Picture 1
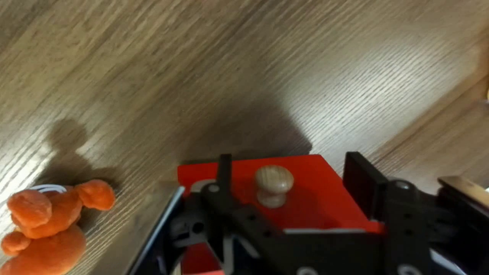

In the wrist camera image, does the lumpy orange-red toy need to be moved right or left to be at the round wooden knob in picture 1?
right
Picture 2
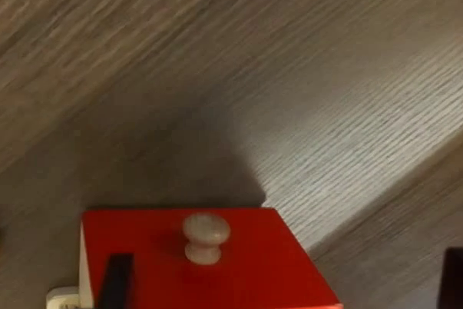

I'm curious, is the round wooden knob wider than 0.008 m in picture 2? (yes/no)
yes
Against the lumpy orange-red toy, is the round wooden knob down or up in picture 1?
up
